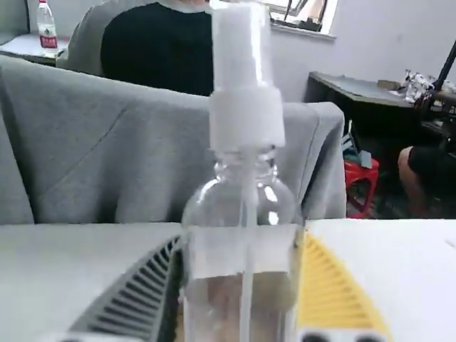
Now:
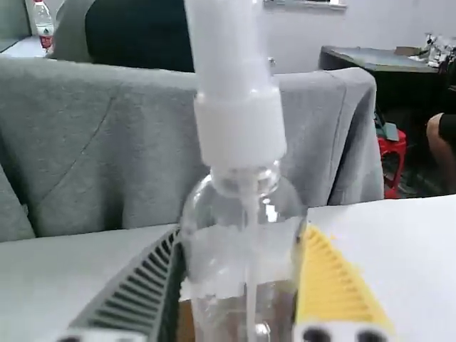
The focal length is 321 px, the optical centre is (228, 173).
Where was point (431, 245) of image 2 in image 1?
[378, 260]
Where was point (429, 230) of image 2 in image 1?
[378, 248]
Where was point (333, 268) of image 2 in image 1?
on the gripper
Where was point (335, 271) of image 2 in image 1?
on the gripper
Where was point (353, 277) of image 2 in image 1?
on the gripper
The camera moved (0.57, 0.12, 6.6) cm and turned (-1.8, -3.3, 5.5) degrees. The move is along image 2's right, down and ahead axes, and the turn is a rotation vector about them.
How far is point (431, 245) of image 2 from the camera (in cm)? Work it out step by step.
Same point in image 1: (378, 260)
Lens distortion: small
Without the rotation = (378, 260) rotated by (1.8, 3.3, -5.5) degrees = (407, 236)
Parallax in x = 407 - 431 = -24 px
Pixels from centre = 407 - 228 = 179 px
Depth = (focal length × move right - pixels from centre × move ahead) / parallax = (321 × 0.57 - 179 × 6.6) / (-24) = (182.97 - 1181.4) / (-24) = -998.43 / (-24) = 41.6 cm
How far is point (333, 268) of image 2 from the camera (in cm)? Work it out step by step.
Same point in image 1: it moves with the camera, so can't triangulate
Depth ≈ 9.8 cm
